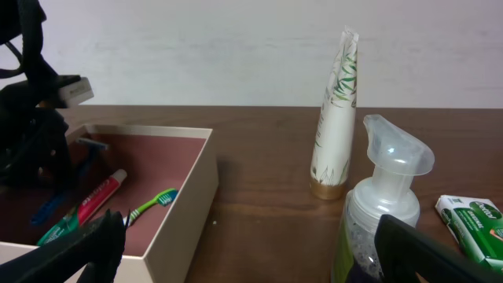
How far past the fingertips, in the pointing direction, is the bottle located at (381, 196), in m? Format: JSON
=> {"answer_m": 0.060}
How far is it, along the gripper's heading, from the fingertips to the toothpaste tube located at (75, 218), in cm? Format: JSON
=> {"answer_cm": 16.2}
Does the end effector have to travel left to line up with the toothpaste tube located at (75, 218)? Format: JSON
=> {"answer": true}
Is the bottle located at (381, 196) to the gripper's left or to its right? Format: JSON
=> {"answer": "right"}
